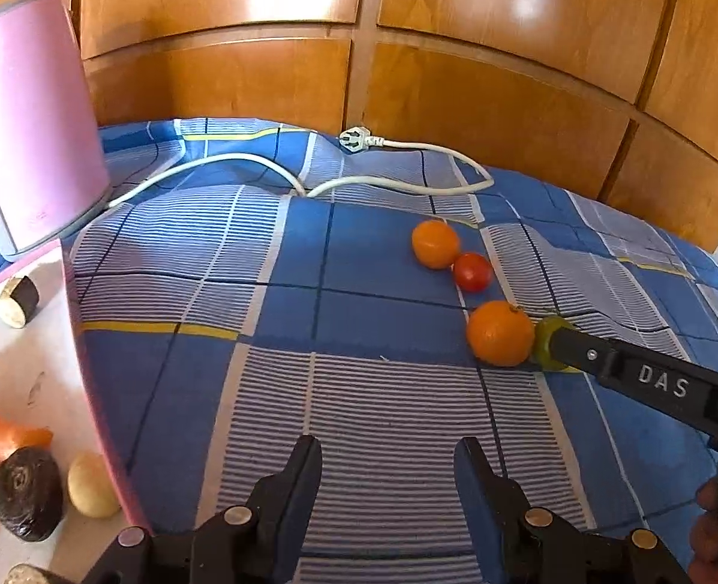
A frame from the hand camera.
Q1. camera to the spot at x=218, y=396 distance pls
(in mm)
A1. Around 162 millimeters

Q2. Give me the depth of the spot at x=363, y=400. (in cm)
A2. Around 17.3 centimeters

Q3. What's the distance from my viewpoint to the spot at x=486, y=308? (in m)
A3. Around 0.199 meters

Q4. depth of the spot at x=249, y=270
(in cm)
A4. Around 23.7 centimeters

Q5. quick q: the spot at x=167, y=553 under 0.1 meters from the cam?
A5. Yes

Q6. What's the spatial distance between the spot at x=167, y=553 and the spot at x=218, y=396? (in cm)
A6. Around 10.5 centimeters

